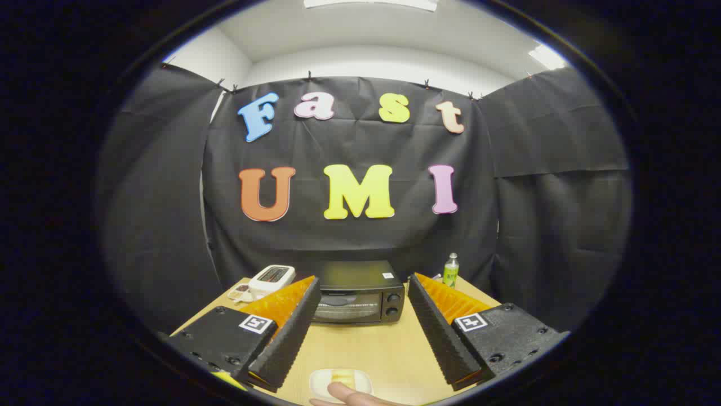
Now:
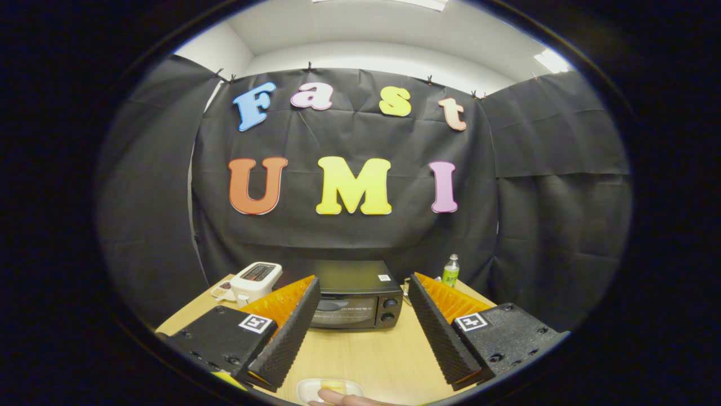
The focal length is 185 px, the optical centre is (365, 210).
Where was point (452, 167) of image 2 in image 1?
[451, 169]
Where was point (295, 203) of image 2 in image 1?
[304, 210]
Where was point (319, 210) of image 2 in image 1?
[326, 215]
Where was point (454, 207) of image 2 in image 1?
[454, 208]
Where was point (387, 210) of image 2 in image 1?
[390, 213]
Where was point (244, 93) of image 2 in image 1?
[248, 104]
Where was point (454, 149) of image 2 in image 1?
[452, 152]
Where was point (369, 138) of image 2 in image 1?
[370, 145]
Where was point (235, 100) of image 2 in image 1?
[240, 111]
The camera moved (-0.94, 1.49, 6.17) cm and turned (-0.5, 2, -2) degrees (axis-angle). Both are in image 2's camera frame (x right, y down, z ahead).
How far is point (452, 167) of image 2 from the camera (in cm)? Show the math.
Same point in image 1: (451, 169)
Lens distortion: too large to triangulate
Estimated depth ≈ 91.4 cm
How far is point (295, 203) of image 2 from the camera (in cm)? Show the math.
Same point in image 1: (304, 210)
Lens distortion: small
Corrected for the turn = (304, 210) rotated by (0.5, -2, 2) degrees = (297, 206)
Shift in y = 206 - 203 = 3 px, too small to triangulate
Estimated depth ≈ 79.4 cm
